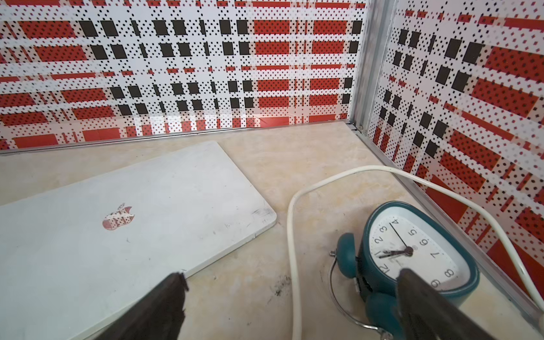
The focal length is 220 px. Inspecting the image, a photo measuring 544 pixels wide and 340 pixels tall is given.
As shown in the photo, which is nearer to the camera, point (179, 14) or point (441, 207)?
point (441, 207)

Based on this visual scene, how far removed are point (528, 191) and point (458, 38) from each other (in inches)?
7.93

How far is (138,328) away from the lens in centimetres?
7.6

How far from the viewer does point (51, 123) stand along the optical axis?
445 mm

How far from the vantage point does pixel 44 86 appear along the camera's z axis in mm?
412

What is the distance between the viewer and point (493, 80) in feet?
0.798

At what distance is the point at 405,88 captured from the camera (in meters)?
0.380

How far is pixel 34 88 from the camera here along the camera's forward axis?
412 mm

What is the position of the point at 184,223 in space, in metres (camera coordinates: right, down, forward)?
(-0.100, 0.058, 0.259)

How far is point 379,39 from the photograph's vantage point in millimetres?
419

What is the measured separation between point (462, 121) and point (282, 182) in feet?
0.880

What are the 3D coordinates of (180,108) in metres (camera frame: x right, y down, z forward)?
(-0.190, -0.120, 0.469)

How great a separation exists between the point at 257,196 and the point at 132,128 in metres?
0.347

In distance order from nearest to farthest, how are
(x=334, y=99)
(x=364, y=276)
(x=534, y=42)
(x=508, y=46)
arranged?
1. (x=364, y=276)
2. (x=534, y=42)
3. (x=508, y=46)
4. (x=334, y=99)

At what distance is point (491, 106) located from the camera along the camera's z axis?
0.249 meters

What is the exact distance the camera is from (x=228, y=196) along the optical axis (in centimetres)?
29.2

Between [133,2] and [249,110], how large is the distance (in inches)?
9.94

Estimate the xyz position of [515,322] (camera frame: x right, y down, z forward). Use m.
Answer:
(0.214, 0.125, 0.178)

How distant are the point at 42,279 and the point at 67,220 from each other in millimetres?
72

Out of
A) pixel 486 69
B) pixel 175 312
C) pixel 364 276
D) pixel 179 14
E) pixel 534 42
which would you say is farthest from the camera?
pixel 179 14

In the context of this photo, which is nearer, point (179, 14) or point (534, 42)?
point (534, 42)

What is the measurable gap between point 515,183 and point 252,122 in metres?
0.440
